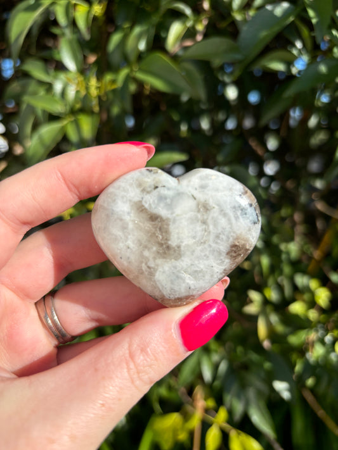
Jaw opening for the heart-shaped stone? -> 56 mm.
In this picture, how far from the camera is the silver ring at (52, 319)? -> 247 mm.
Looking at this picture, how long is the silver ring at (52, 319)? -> 20 mm.
